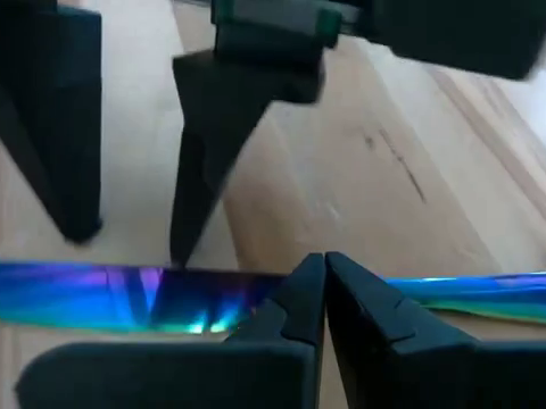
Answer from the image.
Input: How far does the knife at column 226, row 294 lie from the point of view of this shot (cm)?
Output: 11.7
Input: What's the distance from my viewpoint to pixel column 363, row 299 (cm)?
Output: 7.2
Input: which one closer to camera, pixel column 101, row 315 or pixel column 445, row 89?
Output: pixel column 101, row 315
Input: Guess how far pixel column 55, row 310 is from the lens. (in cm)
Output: 11.6
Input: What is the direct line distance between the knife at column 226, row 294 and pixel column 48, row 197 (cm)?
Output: 6.1
